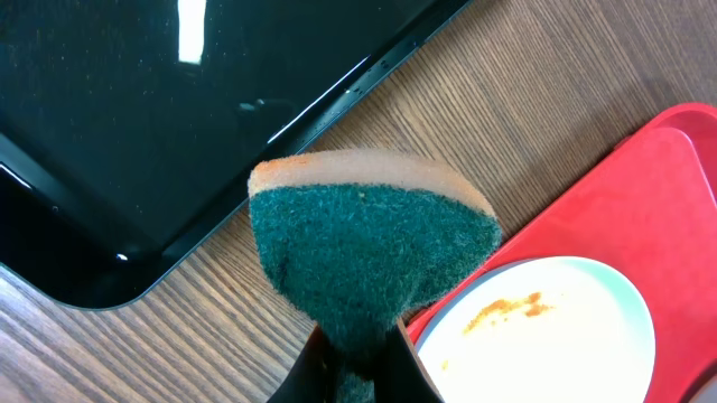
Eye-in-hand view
> Give the 3D distance separating the surface at column 559, row 357 and the surface at column 617, row 66. (Unit: inches) A rough figure will do. Answer in a sentence.
I get 8 inches.
> Is the surface at column 66, row 76 farther from the camera than the surface at column 129, row 371, or is it the other way around? Answer in a sentence.
That would be the surface at column 129, row 371.
> So which is further, the surface at column 18, row 241 or the surface at column 559, row 357? Answer in a sentence.
I think the surface at column 559, row 357.
> Tell me the distance between the camera and the surface at column 364, row 93. (Unit: inches) A rough figure will do. Answer in a sentence.
The depth is 6 inches.
> How far into the scene is the surface at column 617, row 66, counting from the camera? (Unit: inches) A rough figure will do. Tell me briefly.
Around 9 inches.
> I need to know: is the surface at column 164, row 97 over 10 inches from the camera? Yes or no?
no
